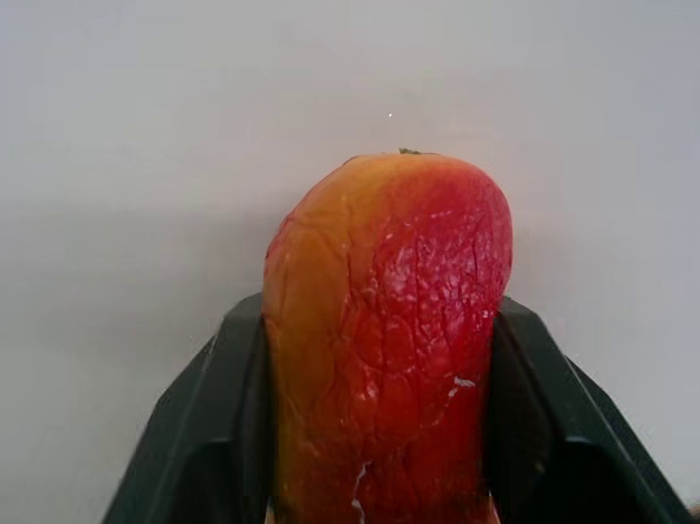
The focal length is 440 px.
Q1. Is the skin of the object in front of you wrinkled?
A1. Yes, it's wrinkled.

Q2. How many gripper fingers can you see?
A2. I can see two gripper fingers.

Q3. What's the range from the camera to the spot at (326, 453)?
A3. 6.4 cm.

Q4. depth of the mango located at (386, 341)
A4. 6.4 cm.

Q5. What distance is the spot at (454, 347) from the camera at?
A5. 6.7 cm.

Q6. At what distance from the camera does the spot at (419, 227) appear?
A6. 6.7 cm.

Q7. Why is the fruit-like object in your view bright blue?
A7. It isn't blue; it's red and orange.

